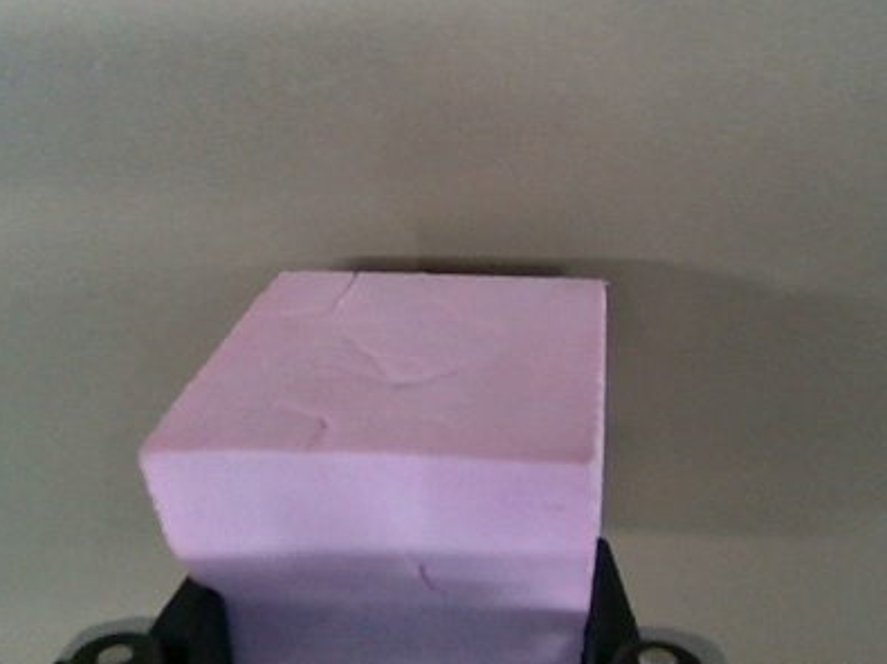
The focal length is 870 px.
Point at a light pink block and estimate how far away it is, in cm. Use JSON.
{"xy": [376, 469], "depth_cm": 11.3}
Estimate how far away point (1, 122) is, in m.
0.175
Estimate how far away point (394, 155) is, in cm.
17.1
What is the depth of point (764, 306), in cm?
17.8
